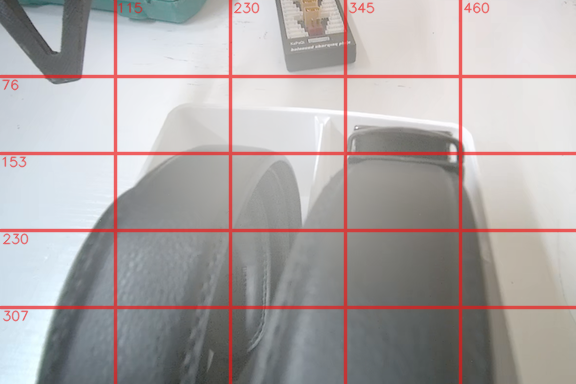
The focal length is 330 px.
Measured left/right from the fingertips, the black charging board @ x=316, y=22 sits 1 inch left.
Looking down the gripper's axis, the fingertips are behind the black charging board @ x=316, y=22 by 11 inches.
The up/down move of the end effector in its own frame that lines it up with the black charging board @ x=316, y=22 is 2 inches up.
